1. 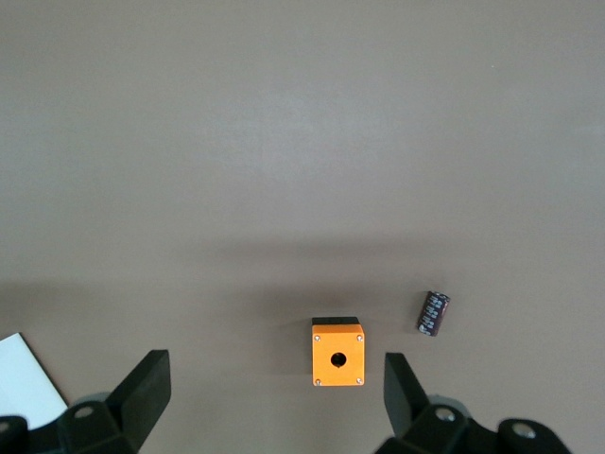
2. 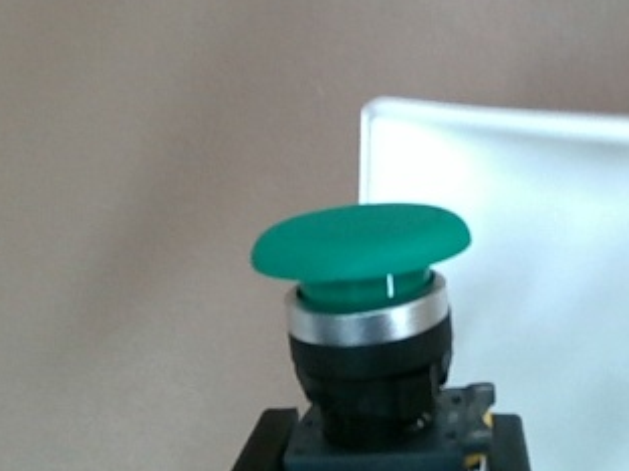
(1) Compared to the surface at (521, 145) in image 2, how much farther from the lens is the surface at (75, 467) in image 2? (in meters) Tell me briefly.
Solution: I'd say 0.175 m.
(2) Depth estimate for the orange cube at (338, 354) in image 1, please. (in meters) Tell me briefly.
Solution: 0.531 m, roughly.
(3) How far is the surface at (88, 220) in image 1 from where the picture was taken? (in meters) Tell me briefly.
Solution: Somewhere near 0.547 m.
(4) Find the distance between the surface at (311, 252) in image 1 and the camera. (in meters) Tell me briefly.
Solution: Its depth is about 0.554 m.
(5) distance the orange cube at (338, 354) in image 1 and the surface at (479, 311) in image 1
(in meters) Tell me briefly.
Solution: They're about 0.232 m apart.
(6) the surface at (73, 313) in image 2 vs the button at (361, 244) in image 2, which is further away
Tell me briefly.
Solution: The surface at (73, 313) in image 2 is further away.
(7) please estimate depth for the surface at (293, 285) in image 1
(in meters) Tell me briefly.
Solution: It's about 0.561 m away.
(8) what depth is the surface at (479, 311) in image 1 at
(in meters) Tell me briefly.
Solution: 0.567 m, roughly.
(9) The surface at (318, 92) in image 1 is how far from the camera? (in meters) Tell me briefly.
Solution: Around 0.522 m.
